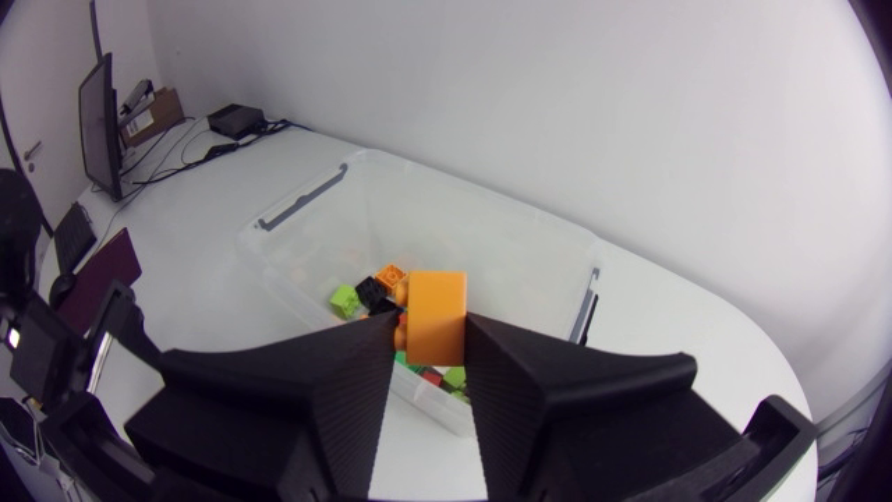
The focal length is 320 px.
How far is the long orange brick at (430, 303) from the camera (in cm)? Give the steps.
Real size ≈ 3.1 cm
Endpoints: (430, 271), (430, 364)
Apparent size = 364 - 271 = 93 px
Distance from the camera = focal length · real size / apparent size = 320 · 3.1 / 93 = 10.7 cm
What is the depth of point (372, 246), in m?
0.41
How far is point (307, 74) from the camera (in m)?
0.69
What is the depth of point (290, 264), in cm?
30.8
